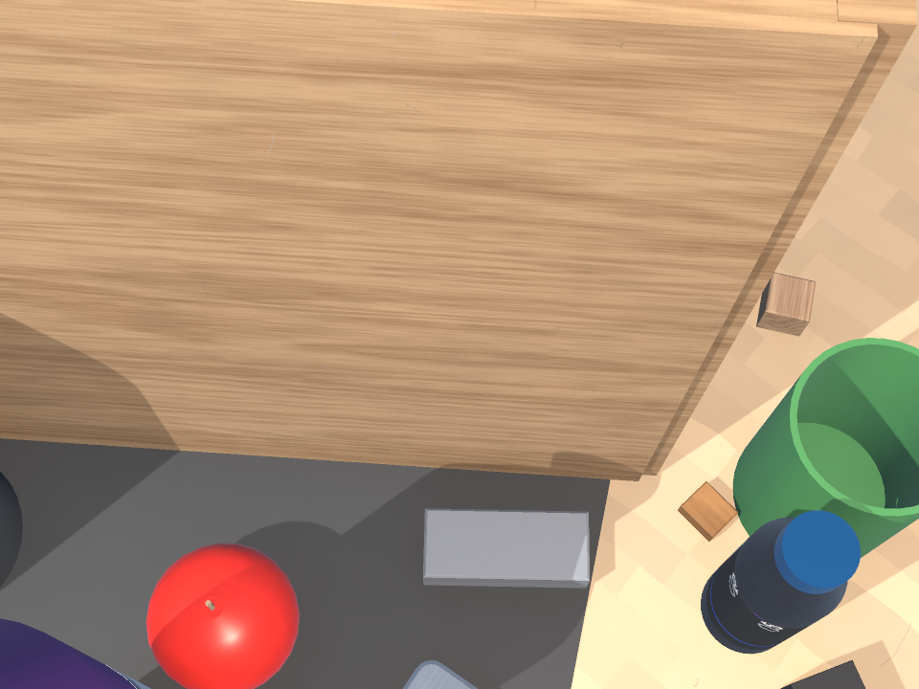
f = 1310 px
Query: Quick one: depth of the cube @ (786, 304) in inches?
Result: 25.9
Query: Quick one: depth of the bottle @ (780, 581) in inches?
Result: 20.3
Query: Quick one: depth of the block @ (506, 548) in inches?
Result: 24.1
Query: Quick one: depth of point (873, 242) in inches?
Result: 27.4
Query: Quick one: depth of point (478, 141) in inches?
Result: 13.6
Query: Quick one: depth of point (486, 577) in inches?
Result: 24.0
